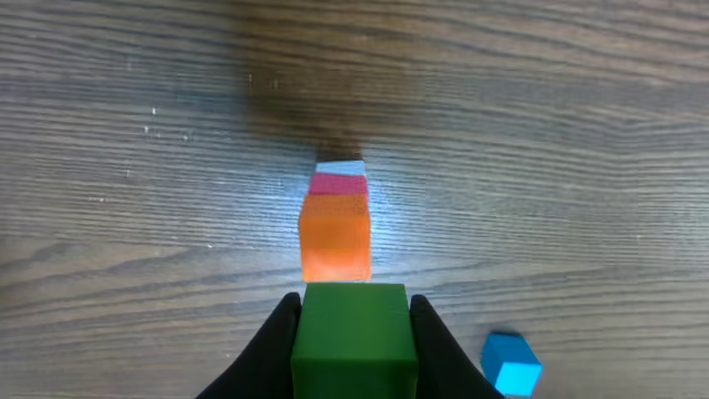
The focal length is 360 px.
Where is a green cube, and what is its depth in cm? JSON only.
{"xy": [352, 359], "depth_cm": 7.5}
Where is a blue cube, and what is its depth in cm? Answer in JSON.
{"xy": [511, 364], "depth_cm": 22.2}
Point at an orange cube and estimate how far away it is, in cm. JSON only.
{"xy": [336, 222], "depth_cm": 13.0}
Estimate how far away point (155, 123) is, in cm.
19.0
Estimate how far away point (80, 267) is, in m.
0.217
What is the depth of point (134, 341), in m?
0.237
